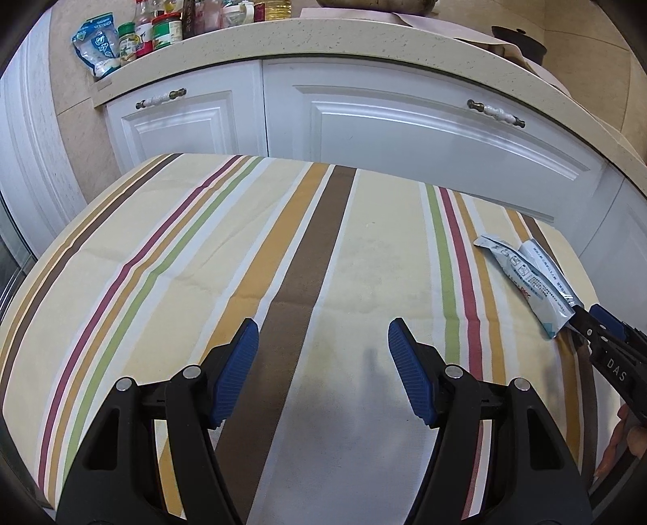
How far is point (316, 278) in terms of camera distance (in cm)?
19.2

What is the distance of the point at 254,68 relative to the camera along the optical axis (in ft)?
0.955

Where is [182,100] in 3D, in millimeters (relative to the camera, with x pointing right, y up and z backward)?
(-255, 288, -325)

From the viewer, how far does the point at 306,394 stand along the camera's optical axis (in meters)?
0.131

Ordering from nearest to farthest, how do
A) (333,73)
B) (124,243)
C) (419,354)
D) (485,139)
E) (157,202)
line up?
(419,354)
(124,243)
(157,202)
(333,73)
(485,139)

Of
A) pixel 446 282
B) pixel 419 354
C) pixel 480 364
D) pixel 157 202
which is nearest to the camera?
pixel 419 354

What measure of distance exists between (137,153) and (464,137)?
0.661 metres

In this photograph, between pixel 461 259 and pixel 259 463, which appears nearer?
pixel 259 463

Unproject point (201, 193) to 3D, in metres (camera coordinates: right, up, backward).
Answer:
(-0.153, 0.085, -0.275)

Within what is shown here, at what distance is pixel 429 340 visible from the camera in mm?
156

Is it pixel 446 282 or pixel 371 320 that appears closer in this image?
pixel 371 320

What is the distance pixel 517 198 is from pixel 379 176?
356 mm

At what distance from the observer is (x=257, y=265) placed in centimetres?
19.9

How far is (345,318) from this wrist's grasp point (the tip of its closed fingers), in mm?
41

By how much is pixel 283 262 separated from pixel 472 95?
15.24 inches

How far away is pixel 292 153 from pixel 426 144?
23.6cm

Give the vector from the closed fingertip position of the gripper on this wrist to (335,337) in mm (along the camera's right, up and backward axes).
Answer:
(7, -15, -27)

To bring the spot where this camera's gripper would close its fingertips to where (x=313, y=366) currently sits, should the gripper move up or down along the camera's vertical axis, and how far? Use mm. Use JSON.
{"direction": "down", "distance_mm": 30}

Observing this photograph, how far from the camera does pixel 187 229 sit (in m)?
0.228

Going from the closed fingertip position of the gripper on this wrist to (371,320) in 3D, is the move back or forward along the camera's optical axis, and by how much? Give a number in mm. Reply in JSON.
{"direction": "forward", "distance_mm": 37}

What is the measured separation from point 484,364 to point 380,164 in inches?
14.37

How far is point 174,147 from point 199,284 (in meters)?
0.378

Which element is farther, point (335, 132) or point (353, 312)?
point (335, 132)

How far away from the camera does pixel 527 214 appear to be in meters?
0.430

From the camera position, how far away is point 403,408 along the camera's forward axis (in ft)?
0.410

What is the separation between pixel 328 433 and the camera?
115 mm

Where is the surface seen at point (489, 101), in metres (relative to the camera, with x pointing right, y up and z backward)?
(0.270, 0.262, -0.279)
